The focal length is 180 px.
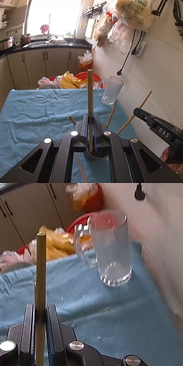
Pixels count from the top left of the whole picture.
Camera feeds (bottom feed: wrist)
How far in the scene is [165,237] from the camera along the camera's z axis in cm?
51.1

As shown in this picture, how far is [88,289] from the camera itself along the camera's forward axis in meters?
0.427

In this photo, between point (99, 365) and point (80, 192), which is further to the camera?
point (80, 192)

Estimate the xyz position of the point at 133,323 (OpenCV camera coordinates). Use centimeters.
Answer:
(8.7, 9.6, 34.6)

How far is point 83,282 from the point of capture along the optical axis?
44.4cm

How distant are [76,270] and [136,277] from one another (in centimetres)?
15.5

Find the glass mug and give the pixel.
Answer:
(112,250)

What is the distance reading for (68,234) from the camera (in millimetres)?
861

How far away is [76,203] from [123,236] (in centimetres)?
87.0

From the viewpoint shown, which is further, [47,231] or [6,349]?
[47,231]

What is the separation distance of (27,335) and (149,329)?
0.295 meters

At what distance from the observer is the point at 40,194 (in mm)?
1206

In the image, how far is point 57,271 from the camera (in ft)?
1.593

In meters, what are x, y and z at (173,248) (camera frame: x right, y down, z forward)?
(0.238, -0.066, 0.479)

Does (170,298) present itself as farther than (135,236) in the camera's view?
No

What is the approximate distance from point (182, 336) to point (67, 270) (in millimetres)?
381

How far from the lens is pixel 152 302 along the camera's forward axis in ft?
1.210

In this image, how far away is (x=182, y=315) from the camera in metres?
0.504
